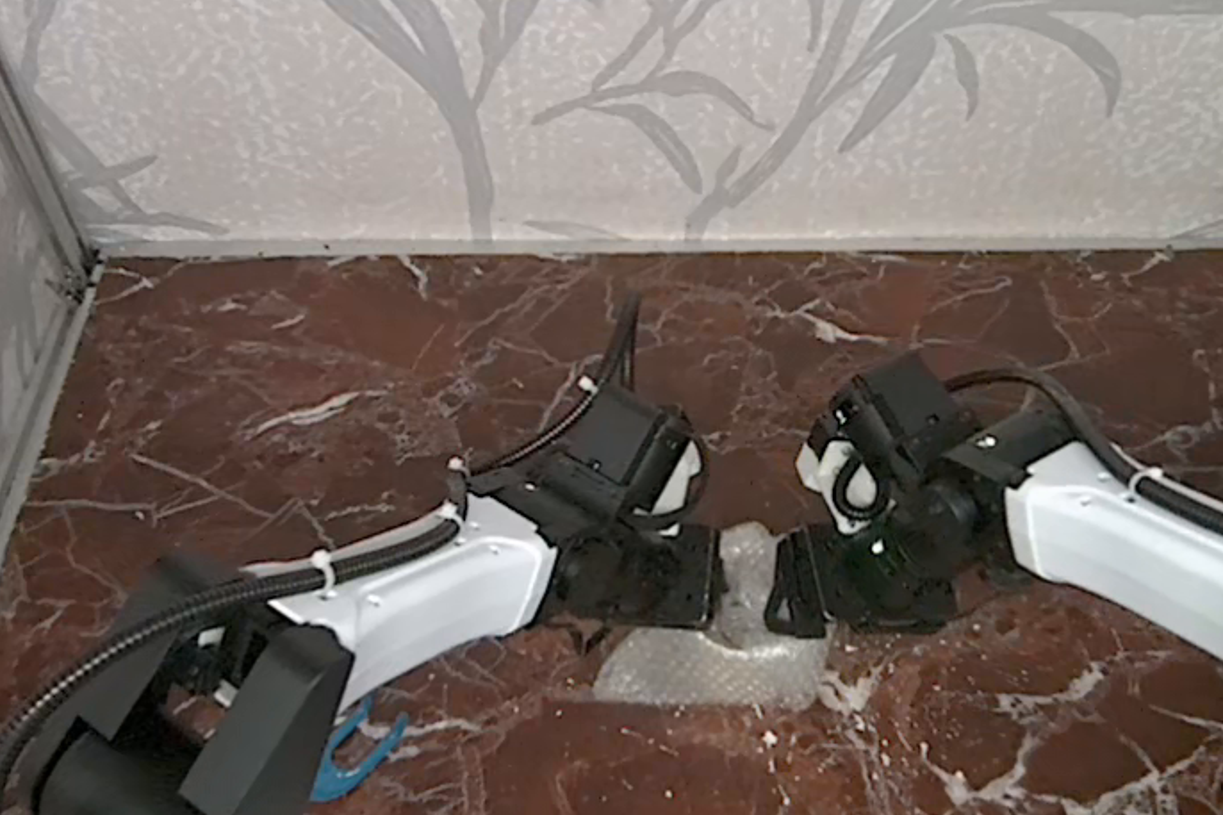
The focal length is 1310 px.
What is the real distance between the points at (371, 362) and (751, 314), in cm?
34.0
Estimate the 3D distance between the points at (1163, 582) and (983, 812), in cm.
37.4
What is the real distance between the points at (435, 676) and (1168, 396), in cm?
66.3
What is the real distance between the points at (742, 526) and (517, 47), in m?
0.456
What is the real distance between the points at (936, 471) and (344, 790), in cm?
48.0
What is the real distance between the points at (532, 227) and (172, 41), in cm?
35.9
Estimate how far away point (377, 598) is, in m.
0.564
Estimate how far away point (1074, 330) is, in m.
1.174
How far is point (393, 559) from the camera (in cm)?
59.2
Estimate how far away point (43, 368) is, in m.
1.211
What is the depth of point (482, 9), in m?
1.077
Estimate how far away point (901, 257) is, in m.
1.225
